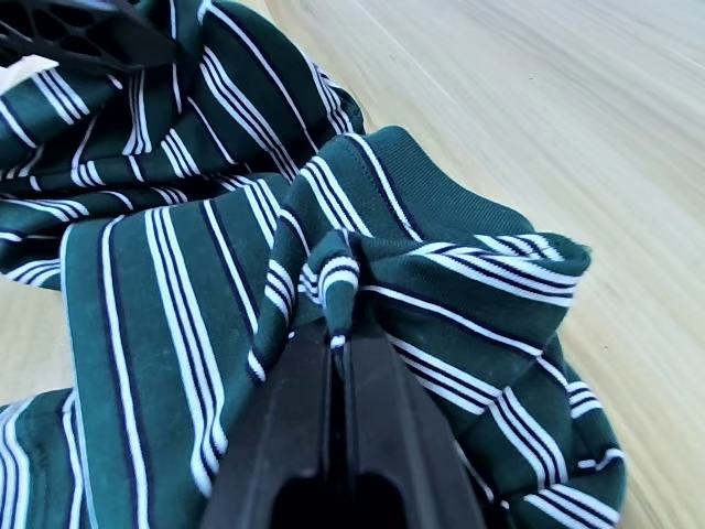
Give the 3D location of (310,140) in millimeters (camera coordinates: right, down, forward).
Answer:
(-21, -73, 169)

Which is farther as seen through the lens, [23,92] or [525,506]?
[23,92]

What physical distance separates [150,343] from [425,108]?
20.7 centimetres

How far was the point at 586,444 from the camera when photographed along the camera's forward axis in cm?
9.5

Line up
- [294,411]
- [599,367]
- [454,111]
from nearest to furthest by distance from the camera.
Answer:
[294,411], [599,367], [454,111]

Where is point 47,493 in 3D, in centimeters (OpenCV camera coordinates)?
(-9.1, 6.3, 9.8)

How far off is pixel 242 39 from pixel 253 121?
3.2 centimetres

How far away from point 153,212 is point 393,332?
0.107 metres

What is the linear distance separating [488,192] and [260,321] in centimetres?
13.6

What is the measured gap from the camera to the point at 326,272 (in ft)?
0.296

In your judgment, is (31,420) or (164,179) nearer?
(31,420)

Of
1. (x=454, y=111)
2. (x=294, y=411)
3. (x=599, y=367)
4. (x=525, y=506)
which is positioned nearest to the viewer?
(x=294, y=411)

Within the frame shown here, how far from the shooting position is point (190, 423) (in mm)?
95

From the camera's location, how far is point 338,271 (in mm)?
88

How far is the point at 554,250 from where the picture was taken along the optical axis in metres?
0.090

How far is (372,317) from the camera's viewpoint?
0.092m

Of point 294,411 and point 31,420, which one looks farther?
point 31,420

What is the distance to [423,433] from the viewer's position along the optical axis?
0.059 m

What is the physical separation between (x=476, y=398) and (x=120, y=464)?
0.098 metres

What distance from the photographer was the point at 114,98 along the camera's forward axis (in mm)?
152

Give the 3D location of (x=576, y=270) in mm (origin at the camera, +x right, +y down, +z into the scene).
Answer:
(55, -3, 82)

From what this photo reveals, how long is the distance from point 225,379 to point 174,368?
1.7 cm

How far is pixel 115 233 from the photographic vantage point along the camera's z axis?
0.128 m
